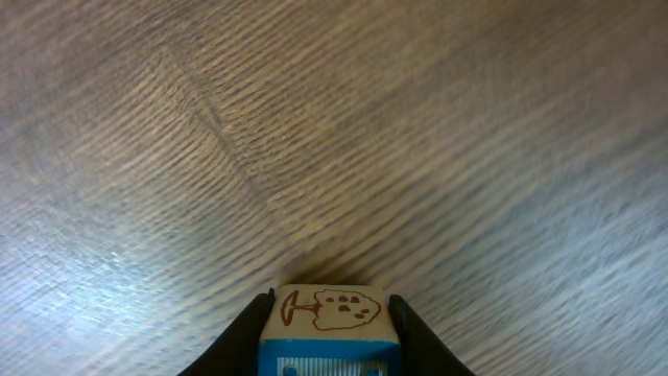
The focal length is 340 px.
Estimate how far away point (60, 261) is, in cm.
10.2
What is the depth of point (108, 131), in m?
0.10
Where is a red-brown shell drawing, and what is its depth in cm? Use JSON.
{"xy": [347, 309], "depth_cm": 8.3}
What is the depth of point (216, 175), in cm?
10.2
